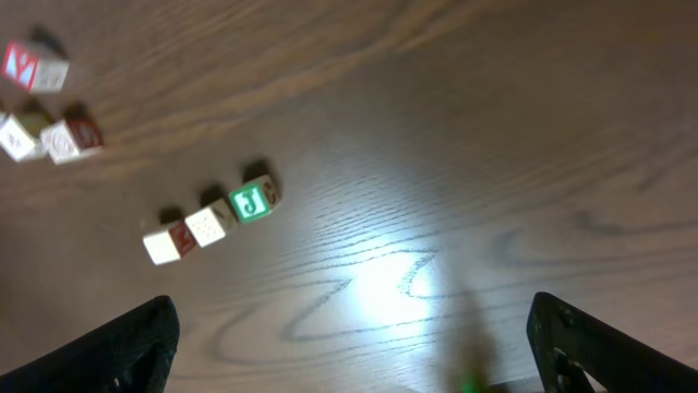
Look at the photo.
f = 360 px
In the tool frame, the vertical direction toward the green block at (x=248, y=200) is down.
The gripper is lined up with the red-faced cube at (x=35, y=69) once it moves 26.9 centimeters left and 4.4 centimeters up.
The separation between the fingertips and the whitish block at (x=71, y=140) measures 34.3 centimeters.
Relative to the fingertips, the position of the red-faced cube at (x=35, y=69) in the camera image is higher.
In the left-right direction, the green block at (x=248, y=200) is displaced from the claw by 8.7 centimeters left.
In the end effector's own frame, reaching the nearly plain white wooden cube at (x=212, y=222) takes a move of 12.3 centimeters left, 8.5 centimeters down and 20.9 centimeters forward.
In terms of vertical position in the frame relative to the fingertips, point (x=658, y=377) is further down.
